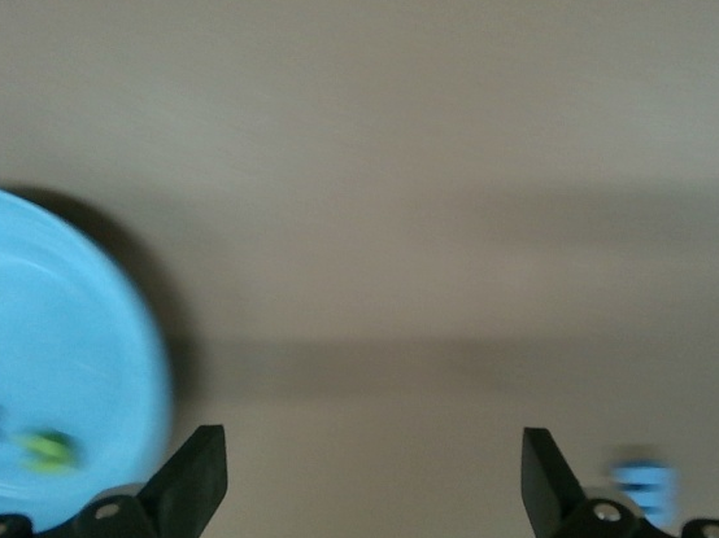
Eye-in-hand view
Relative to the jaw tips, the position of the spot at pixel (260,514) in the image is lower.
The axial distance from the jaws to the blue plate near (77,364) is 10.9 centimetres.
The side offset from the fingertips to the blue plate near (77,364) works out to 17.0 centimetres to the left.
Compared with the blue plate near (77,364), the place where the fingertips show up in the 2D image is lower.
